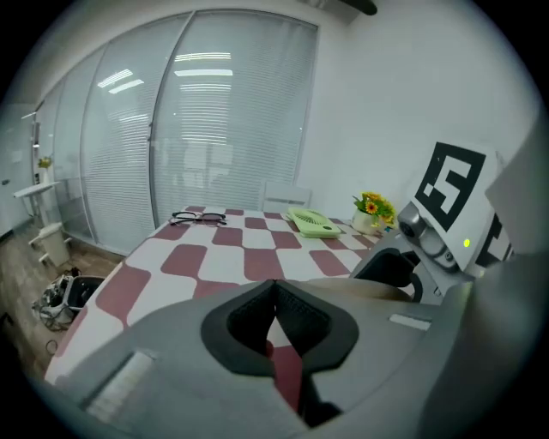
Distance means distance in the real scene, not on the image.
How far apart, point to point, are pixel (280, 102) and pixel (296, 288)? roughly 107.0 centimetres
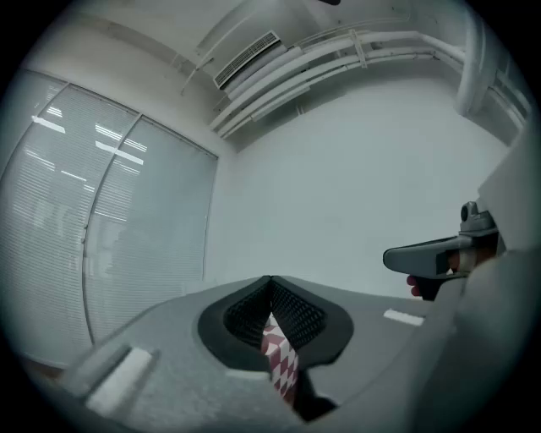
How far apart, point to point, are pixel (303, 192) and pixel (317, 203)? roughly 16.8 centimetres
